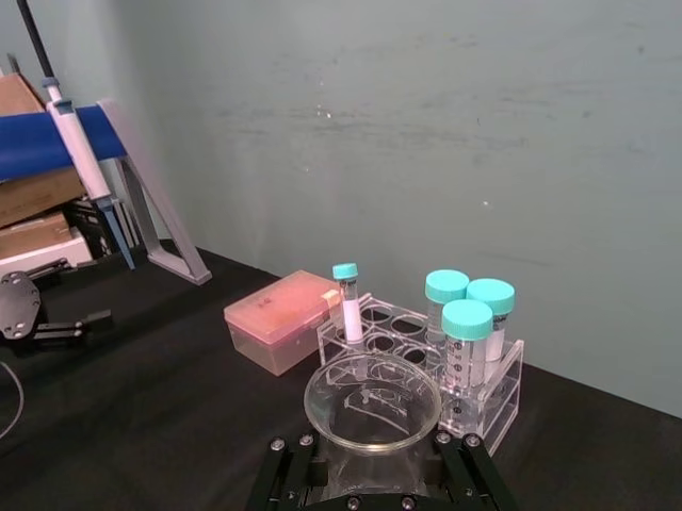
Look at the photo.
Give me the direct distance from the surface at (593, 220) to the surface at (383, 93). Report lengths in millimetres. 385
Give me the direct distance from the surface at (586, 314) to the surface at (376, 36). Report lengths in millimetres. 550
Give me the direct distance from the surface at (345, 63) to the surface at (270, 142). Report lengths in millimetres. 286
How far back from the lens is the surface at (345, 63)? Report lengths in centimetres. 73.9
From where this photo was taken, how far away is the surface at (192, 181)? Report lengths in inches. 49.7
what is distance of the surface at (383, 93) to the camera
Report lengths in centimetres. 71.5
